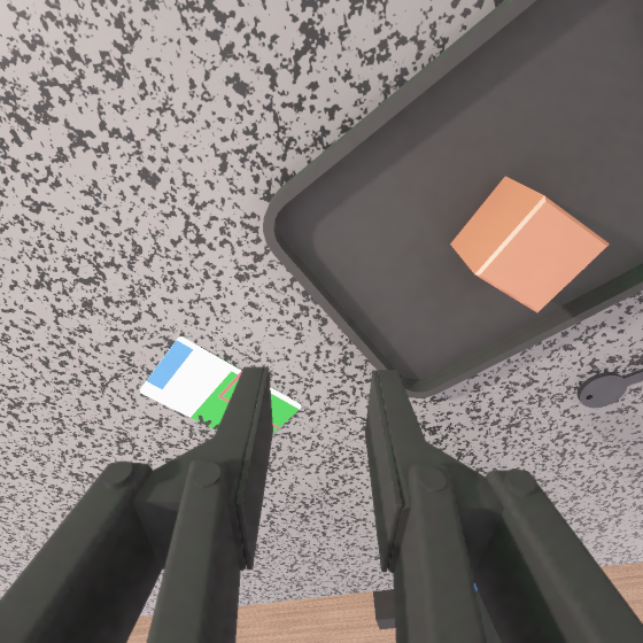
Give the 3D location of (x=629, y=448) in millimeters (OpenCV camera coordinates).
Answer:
(215, 88, 259)

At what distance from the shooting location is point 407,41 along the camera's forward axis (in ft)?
0.45

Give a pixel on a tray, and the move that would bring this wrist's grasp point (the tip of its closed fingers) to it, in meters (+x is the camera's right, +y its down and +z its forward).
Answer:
[444, 165], offset (0.052, -0.087, 0.058)

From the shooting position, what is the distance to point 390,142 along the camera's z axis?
0.15 meters

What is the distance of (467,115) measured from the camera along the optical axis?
0.15 metres

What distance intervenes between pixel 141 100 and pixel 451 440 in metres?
0.26

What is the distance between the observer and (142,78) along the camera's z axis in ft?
0.47

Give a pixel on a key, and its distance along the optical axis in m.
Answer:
[606, 388], 0.225 m

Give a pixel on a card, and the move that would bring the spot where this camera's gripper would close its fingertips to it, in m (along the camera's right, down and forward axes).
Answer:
[203, 385], offset (-0.071, 0.017, 0.127)

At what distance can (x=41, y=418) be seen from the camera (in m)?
0.24

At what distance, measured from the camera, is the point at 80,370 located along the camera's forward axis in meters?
0.22

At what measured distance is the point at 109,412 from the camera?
0.24m

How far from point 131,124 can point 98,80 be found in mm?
17

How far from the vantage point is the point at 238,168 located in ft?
0.52

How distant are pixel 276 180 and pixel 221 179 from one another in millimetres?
24

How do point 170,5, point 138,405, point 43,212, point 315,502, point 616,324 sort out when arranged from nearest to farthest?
point 170,5 → point 43,212 → point 616,324 → point 138,405 → point 315,502

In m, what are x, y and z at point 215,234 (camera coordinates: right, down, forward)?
(-0.050, -0.041, 0.176)

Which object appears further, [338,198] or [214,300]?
[214,300]

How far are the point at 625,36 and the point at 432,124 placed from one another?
0.07 m

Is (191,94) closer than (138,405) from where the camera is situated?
Yes

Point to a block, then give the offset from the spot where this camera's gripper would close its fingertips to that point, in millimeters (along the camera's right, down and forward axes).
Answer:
[526,245], offset (77, -50, 40)
